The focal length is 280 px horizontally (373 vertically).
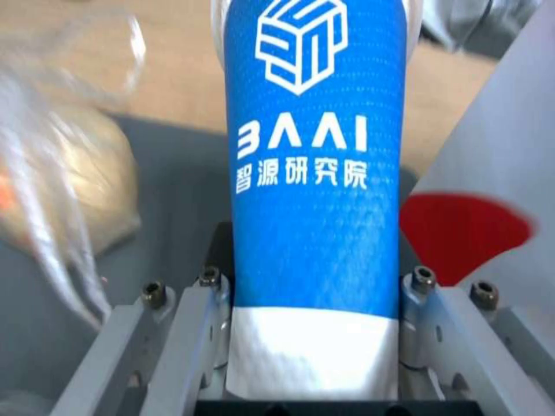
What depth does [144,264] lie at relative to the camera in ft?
0.616

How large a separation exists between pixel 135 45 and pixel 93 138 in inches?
7.24

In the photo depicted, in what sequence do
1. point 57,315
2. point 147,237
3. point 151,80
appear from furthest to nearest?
point 151,80 → point 147,237 → point 57,315

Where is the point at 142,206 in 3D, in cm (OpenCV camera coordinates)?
(-10.2, -0.1, 21.0)

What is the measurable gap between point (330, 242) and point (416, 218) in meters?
0.133

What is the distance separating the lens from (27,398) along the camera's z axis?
13.8cm

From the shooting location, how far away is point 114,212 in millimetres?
178

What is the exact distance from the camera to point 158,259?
0.192 m

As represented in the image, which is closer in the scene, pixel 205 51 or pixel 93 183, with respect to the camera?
pixel 93 183

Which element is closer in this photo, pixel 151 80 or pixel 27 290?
pixel 27 290

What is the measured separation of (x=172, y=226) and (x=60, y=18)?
10.30 inches

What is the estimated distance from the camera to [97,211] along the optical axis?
0.170 meters

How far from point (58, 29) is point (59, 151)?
225mm

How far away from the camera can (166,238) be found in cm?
20.1

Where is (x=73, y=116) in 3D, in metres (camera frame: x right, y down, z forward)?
(-0.126, -0.042, 0.170)

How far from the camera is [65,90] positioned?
0.257m

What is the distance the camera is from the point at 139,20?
1.133 ft

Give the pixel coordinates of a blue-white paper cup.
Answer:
[315,190]
